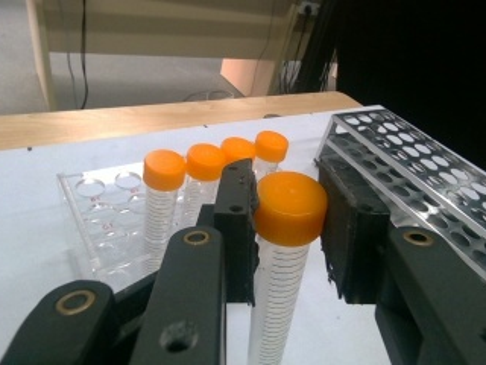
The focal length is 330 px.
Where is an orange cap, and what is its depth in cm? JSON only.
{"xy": [163, 169], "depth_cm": 15.9}
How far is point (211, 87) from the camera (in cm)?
218.0
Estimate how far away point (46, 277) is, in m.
0.228
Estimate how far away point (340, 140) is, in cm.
39.3
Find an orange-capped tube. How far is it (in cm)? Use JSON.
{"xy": [237, 148], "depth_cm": 18.8}
